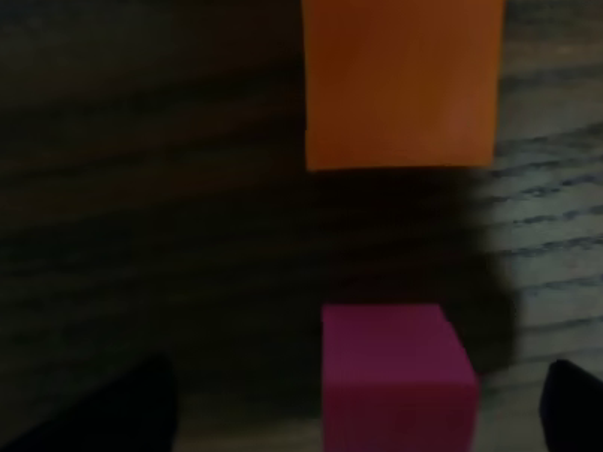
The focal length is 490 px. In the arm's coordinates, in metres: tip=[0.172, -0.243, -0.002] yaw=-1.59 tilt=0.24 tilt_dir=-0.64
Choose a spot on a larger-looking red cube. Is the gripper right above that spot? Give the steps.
Larger-looking red cube: at (400, 382)
Going straight down, the gripper lands at: (355, 388)
Error right in the image ~ 0.006 m
Error up in the image ~ 0.012 m
Image right, in the arm's axes = (cos(yaw), sin(yaw)) = (cos(-1.59), sin(-1.59)) = (-0.019, -1.000)
Image up, in the arm's axes = (-sin(yaw), cos(yaw)) = (1.000, -0.019)
Move = error right * image right + error up * image up = 0.006 * (-0.019, -1.000) + 0.012 * (1.000, -0.019) = (0.012, -0.006) m
Goal = tip + move = (0.172, -0.243) + (0.012, -0.006) = (0.184, -0.249) m
Length of the move = sqrt(0.012**2 + (-0.006)**2) = 0.013 m
Lined up (within 0.02 m)? 0.013 < 0.02, so yes
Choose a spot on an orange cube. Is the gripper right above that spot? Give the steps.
Orange cube: at (403, 20)
Going straight down, the gripper lands at: (355, 388)
Error right in the image ~ 0.005 m
Error up in the image ~ 0.067 m
Image right, in the arm's axes = (cos(yaw), sin(yaw)) = (cos(-1.59), sin(-1.59)) = (-0.019, -1.000)
Image up, in the arm's axes = (-sin(yaw), cos(yaw)) = (1.000, -0.019)
Move = error right * image right + error up * image up = 0.005 * (-0.019, -1.000) + 0.067 * (1.000, -0.019) = (0.067, -0.006) m
Goal = tip + move = (0.172, -0.243) + (0.067, -0.006) = (0.239, -0.249) m
Length of the move = sqrt(0.067**2 + (-0.006)**2) = 0.067 m
Lined up (within 0.02 m)? 0.067 >= 0.02, so no
